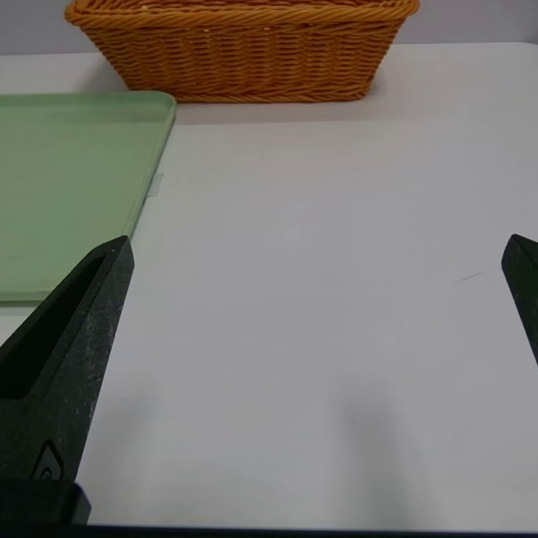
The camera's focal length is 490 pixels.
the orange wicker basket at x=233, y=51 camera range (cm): 40.6
